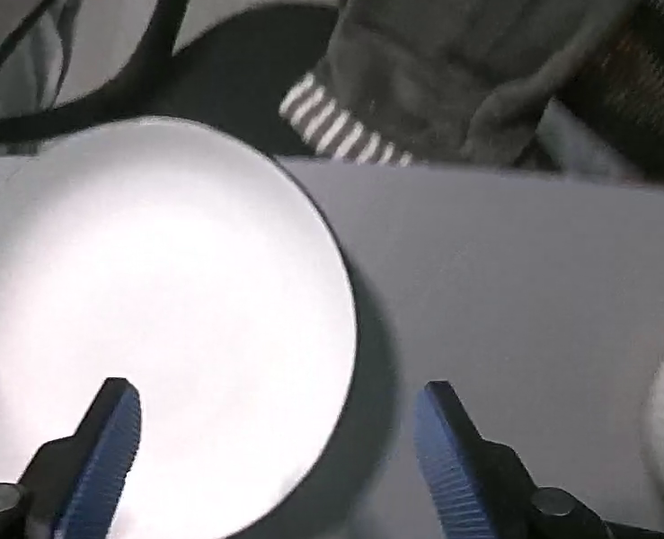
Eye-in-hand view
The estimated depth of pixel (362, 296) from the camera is 24.1 cm.
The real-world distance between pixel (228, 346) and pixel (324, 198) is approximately 7.9 cm.
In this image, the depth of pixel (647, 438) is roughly 22.5 cm.
